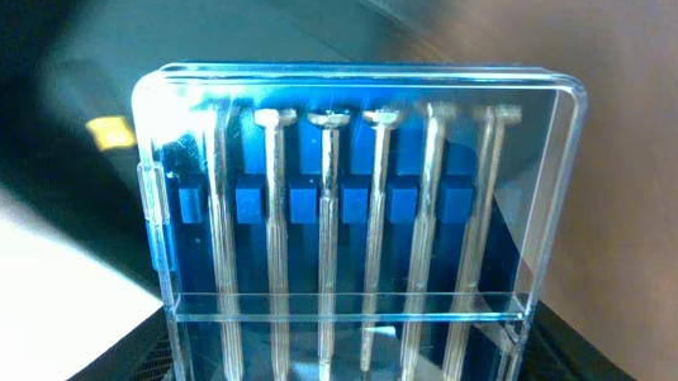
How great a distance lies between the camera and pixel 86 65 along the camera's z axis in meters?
0.266

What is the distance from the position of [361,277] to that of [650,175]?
12.14 inches

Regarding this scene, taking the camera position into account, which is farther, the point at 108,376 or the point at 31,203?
the point at 31,203

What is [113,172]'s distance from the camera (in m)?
0.267

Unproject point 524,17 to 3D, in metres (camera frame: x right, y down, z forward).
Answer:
(0.130, -0.122, 0.293)

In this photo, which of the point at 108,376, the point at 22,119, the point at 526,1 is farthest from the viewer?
the point at 526,1

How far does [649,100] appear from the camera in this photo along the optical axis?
298 millimetres

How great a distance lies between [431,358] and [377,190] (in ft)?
0.124

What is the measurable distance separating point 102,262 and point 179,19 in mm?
172

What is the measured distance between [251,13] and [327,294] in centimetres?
25.0

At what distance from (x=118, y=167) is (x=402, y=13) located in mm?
221

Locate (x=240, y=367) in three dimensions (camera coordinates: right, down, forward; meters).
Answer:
(-0.020, 0.035, 0.081)

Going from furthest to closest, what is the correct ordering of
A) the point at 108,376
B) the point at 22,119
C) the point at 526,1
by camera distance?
the point at 526,1
the point at 22,119
the point at 108,376

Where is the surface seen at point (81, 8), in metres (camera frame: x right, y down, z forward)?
(-0.175, -0.124, 0.265)

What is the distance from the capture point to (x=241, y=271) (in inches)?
2.94

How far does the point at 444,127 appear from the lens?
0.069 metres

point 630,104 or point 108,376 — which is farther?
point 630,104

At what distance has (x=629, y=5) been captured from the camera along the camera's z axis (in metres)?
0.298

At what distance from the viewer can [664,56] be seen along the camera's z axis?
0.300m

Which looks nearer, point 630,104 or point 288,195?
point 288,195

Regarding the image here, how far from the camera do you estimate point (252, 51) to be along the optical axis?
10.82 inches

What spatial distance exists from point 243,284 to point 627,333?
317 millimetres

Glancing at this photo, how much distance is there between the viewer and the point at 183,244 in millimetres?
72
